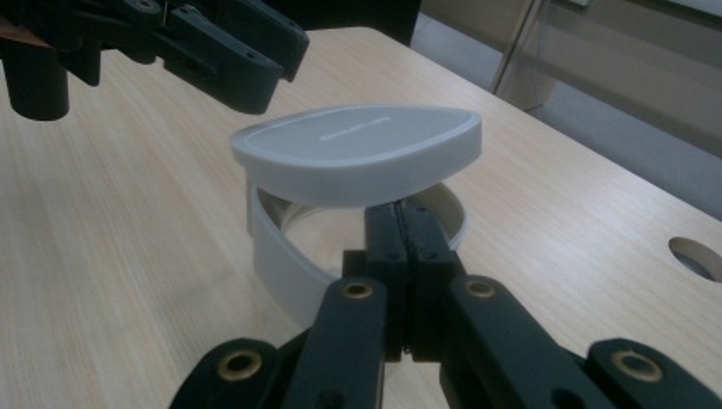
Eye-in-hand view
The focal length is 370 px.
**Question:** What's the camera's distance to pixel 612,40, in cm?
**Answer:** Roughly 139 cm.

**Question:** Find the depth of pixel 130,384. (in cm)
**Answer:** 18 cm, roughly.

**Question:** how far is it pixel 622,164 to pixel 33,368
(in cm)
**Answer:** About 228 cm.

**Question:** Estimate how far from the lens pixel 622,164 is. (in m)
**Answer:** Maybe 1.87 m.

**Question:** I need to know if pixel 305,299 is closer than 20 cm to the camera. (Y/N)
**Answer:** Y

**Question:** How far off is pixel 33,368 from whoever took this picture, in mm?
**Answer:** It's 174 mm away.

